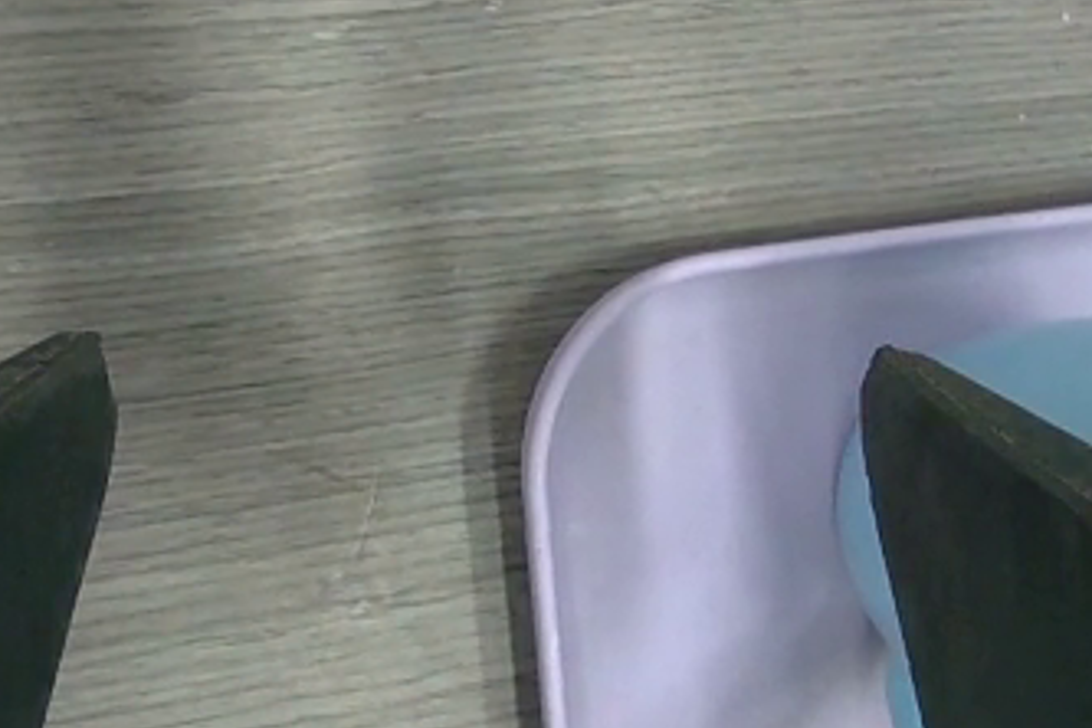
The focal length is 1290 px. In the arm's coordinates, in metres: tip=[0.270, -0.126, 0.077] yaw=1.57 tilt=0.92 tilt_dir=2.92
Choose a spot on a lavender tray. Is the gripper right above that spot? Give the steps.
Lavender tray: at (716, 723)
Spot straight below the gripper: (381, 327)
Gap right in the image ≈ 0.061 m
Gap up in the image ≈ -0.070 m
Image right, in the arm's axes = (cos(yaw), sin(yaw)) = (cos(1.57), sin(1.57)) = (0.001, 1.000)
Image up, in the arm's axes = (-sin(yaw), cos(yaw)) = (-1.000, 0.001)
Move = gap right * image right + gap up * image up = 0.061 * (0.001, 1.000) + (-0.070) * (-1.000, 0.001) = (0.070, 0.061) m
New position = tip + move = (0.270, -0.126) + (0.070, 0.061) = (0.340, -0.065) m
Distance to move = sqrt(0.070^2 + 0.061^2) = 0.093 m
Lined up (within 0.02 m)? 0.093 >= 0.02, so no
